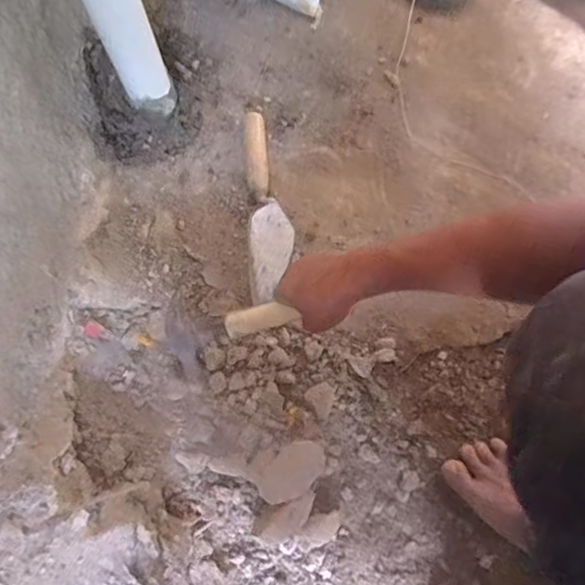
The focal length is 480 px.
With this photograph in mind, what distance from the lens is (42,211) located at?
527mm

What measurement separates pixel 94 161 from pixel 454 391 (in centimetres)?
55.4

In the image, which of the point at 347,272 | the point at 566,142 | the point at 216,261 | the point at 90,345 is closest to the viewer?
the point at 347,272

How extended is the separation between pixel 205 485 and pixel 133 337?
20.0 centimetres

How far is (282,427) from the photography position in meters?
0.59

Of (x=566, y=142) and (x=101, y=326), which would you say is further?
(x=566, y=142)

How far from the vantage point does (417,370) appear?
2.067 feet

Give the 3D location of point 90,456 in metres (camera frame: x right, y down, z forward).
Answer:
(-0.230, 0.186, 0.545)

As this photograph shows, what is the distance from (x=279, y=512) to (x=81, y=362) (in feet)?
0.97

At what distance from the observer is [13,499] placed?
439 millimetres

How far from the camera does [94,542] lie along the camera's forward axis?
45.5cm

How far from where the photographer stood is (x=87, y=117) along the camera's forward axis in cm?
60.7

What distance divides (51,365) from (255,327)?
9.08 inches

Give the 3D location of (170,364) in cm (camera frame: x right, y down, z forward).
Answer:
(-15.3, 9.1, 60.1)

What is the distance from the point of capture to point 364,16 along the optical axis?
0.76 meters

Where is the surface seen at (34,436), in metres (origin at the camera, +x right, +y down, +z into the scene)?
(-0.263, 0.147, 0.487)

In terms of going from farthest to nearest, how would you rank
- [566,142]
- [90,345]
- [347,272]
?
[566,142], [90,345], [347,272]

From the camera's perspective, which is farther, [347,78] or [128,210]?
[347,78]

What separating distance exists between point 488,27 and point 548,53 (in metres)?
0.10

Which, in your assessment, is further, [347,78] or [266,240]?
[347,78]

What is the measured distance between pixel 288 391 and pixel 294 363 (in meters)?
0.04

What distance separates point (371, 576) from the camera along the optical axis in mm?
582

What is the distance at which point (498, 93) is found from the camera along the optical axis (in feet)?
2.40
